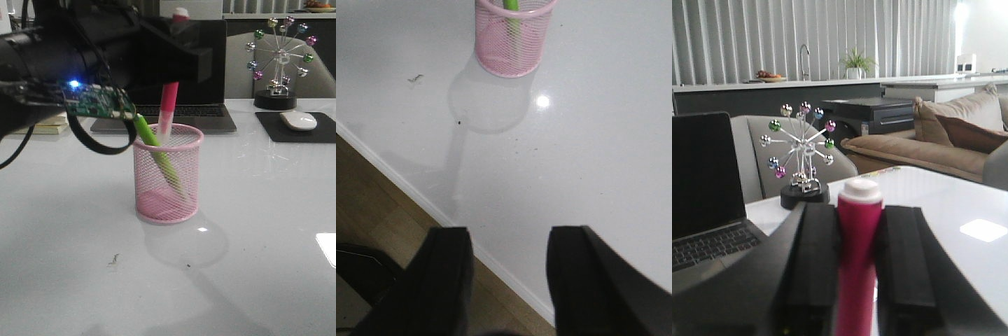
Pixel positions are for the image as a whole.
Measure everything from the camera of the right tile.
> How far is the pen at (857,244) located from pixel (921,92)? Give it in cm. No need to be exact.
About 237 centimetres, straight-line.
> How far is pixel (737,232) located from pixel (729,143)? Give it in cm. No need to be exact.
About 16 centimetres, straight-line.
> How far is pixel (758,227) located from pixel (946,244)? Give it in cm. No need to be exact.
About 33 centimetres, straight-line.
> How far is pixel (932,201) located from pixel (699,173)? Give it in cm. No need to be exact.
About 46 centimetres, straight-line.
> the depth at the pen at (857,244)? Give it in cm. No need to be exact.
11 centimetres from the camera.
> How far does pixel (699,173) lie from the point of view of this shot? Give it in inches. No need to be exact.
It's about 24 inches away.
